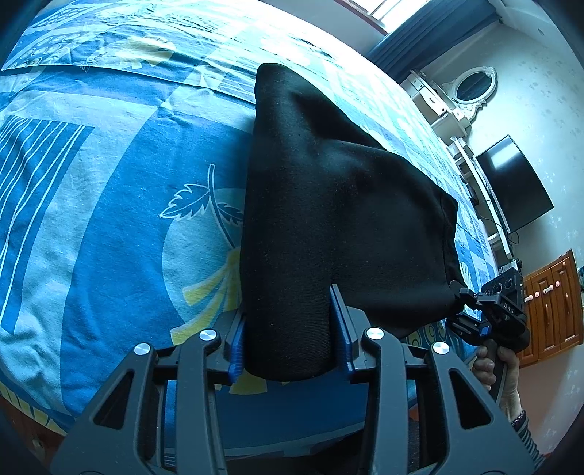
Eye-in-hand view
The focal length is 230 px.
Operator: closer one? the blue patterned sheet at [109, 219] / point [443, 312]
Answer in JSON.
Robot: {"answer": "blue patterned sheet at [109, 219]"}
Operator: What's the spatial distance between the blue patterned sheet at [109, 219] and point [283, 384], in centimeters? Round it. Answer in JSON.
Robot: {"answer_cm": 14}
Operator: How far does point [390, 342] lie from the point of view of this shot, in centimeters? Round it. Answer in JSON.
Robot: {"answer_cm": 7}
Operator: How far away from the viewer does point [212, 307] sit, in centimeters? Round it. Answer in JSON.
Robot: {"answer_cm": 11}
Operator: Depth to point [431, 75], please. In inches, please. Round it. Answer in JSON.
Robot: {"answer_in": 86}
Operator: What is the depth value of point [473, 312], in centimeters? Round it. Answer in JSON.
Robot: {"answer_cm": 33}
